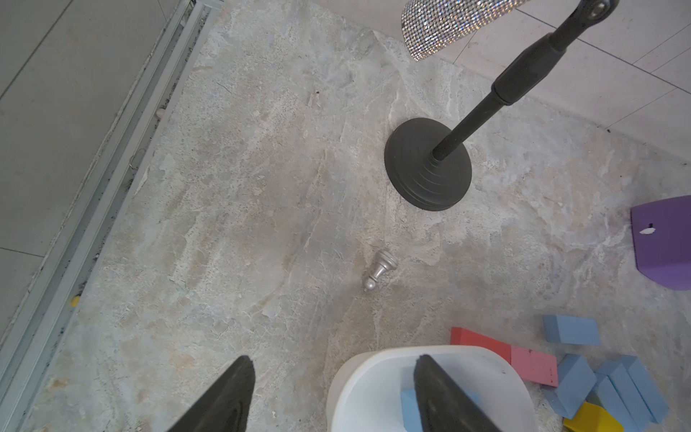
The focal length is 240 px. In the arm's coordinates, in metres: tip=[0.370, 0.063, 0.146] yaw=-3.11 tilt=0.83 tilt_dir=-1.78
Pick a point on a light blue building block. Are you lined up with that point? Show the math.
Light blue building block: pixel (603, 396)
Spot straight below the gripper: (299, 336)
Error right in the picture ≈ 0.322 m
Error up in the picture ≈ -0.062 m
Picture right, in the arm's axes = (cos(yaw), sin(yaw)) = (cos(-3.11), sin(-3.11)) = (-1.000, -0.032)
Picture up, in the arm's axes = (-sin(yaw), cos(yaw)) = (0.032, -1.000)
Move = error right × picture right + error up × picture up = 0.322 × (-1.000, -0.032) + (-0.062) × (0.032, -1.000) = (-0.324, 0.052) m
New position = tip + move = (0.370, 0.063) + (-0.324, 0.052) = (0.046, 0.115) m
Length of the move = √((-0.324)² + 0.052²) = 0.328 m
Lined up (within 0.02 m)? 0.328 ≥ 0.02, so no
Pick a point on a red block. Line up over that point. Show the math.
Red block: pixel (533, 365)
Spot straight below the gripper: (299, 336)
Error right in the picture ≈ 0.237 m
Error up in the picture ≈ -0.031 m
Picture right, in the arm's axes = (cos(yaw), sin(yaw)) = (cos(-3.11), sin(-3.11)) = (-1.000, -0.032)
Picture up, in the arm's axes = (-sin(yaw), cos(yaw)) = (0.032, -1.000)
Move = error right × picture right + error up × picture up = 0.237 × (-1.000, -0.032) + (-0.031) × (0.032, -1.000) = (-0.238, 0.023) m
New position = tip + move = (0.370, 0.063) + (-0.238, 0.023) = (0.132, 0.086) m
Length of the move = √((-0.238)² + 0.023²) = 0.239 m
Lined up before the move (within 0.02 m)? 0.239 ≥ 0.02, so no
